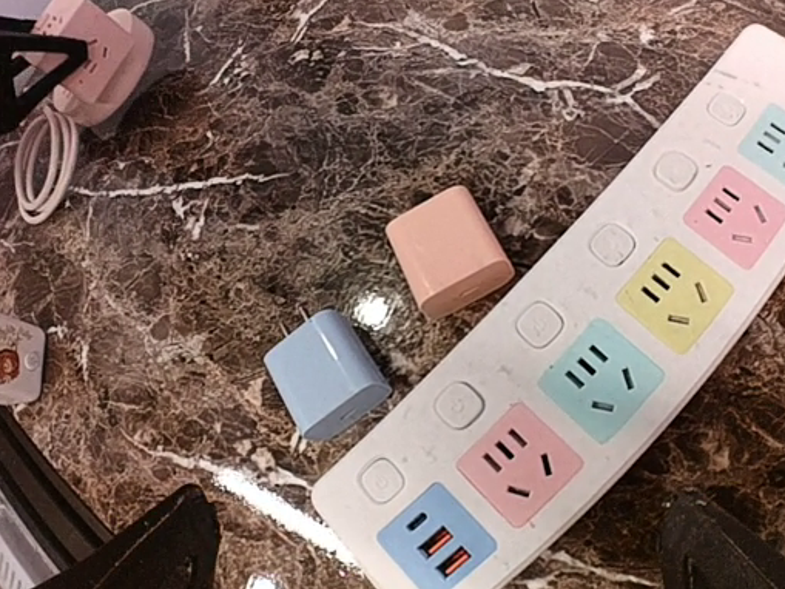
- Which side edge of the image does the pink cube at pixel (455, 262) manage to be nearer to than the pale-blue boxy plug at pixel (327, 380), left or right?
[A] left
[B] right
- [B]
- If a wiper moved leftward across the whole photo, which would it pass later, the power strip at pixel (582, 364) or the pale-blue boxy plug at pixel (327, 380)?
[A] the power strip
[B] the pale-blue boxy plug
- [B]
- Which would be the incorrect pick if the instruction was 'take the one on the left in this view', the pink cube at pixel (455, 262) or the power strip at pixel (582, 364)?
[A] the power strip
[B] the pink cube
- [A]
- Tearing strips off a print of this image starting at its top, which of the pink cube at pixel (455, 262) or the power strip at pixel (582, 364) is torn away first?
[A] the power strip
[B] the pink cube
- [B]
